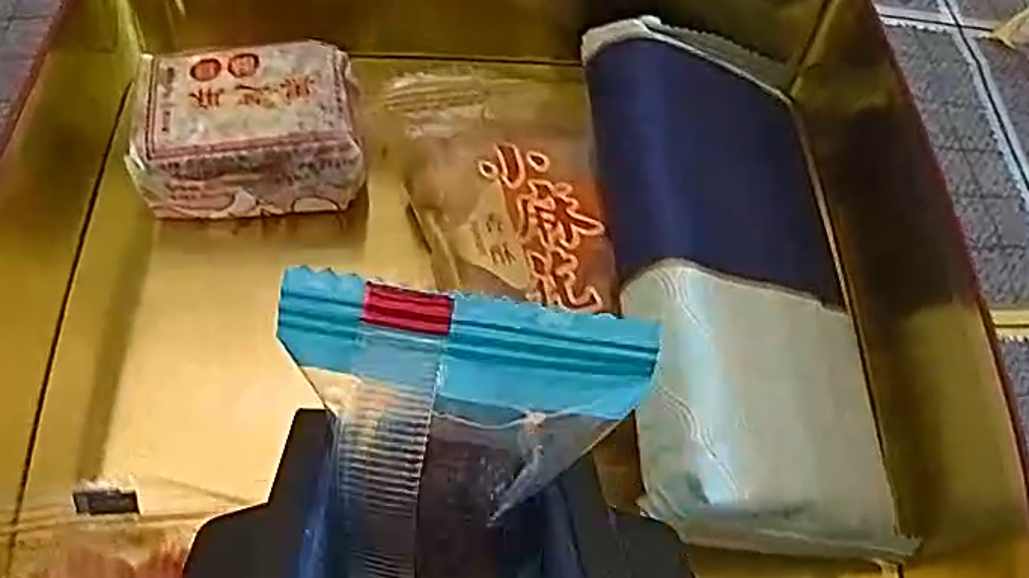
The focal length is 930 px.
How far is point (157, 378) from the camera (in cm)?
18.5
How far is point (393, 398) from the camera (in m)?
0.094
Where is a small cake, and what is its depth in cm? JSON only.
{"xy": [250, 128], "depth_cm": 19.4}
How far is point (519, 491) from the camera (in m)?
0.095
